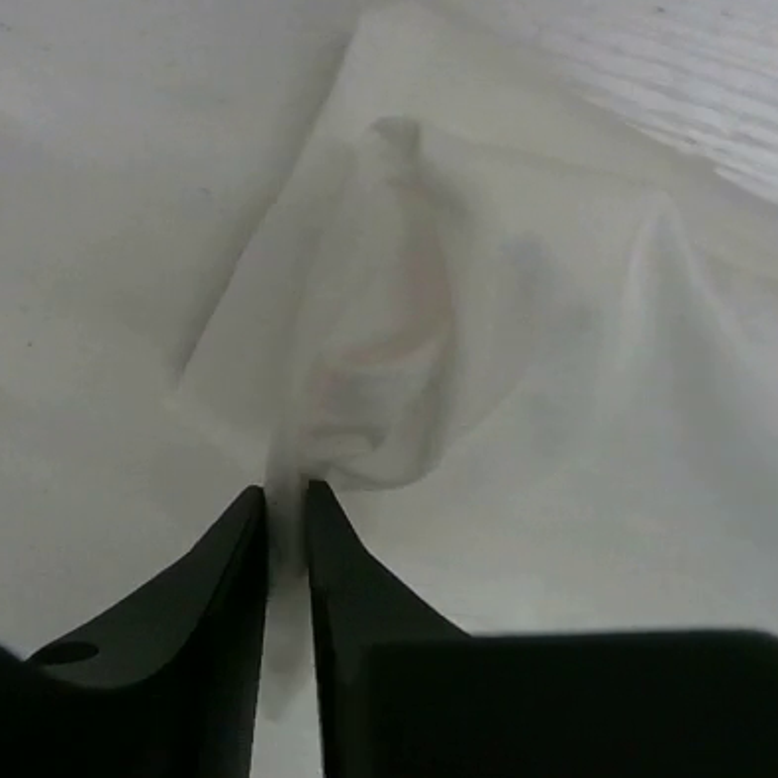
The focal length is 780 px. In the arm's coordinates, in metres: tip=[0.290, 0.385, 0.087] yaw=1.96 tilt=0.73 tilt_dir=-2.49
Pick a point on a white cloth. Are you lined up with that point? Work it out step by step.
White cloth: at (618, 394)
Going straight down, the gripper lands at: (331, 450)
Offset right in the image ≈ 0.068 m
Offset up in the image ≈ 0.012 m
Image right, in the arm's axes = (cos(yaw), sin(yaw)) = (cos(1.96), sin(1.96)) = (-0.379, 0.925)
Image up, in the arm's axes = (-sin(yaw), cos(yaw)) = (-0.925, -0.379)
Move = offset right × image right + offset up × image up = 0.068 × (-0.379, 0.925) + 0.012 × (-0.925, -0.379) = (-0.037, 0.058) m
Goal = tip + move = (0.290, 0.385) + (-0.037, 0.058) = (0.253, 0.443) m
Length of the move = √((-0.037)² + 0.058²) = 0.069 m
Lined up (within 0.02 m)? 0.069 ≥ 0.02, so no
